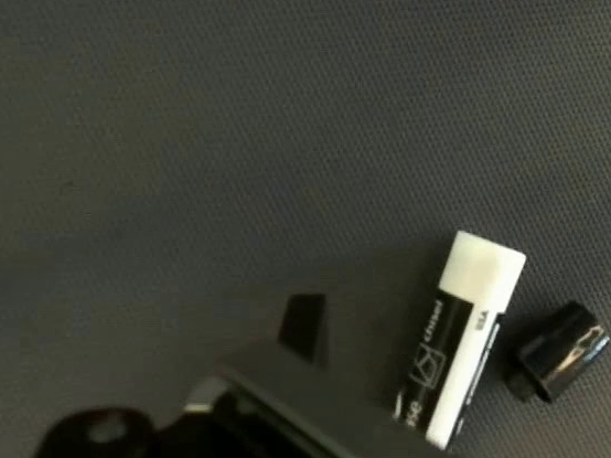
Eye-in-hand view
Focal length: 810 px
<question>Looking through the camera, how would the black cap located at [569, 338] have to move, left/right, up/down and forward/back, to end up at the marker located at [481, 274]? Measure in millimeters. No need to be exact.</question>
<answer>25 mm left / 19 mm up / 10 mm back</answer>
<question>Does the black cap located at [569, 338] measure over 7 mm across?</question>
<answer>yes</answer>
